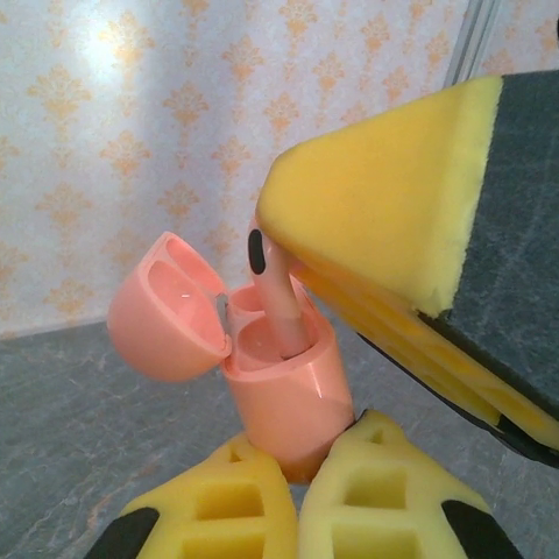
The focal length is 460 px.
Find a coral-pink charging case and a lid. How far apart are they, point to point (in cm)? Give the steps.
Coral-pink charging case: pixel (295, 404), depth: about 7.5 cm
Lid: pixel (165, 331), depth: about 7.0 cm
Gap across the image: about 2.3 cm
Depth gap = 7.5 - 7.0 = 0.5 cm
Total distance = sqrt(gap across the image^2 + depth gap^2) = sqrt(2.3^2 + 0.5^2) = 2.4 cm
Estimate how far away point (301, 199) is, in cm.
7.2
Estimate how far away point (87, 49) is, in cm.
47.5
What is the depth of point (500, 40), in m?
0.75
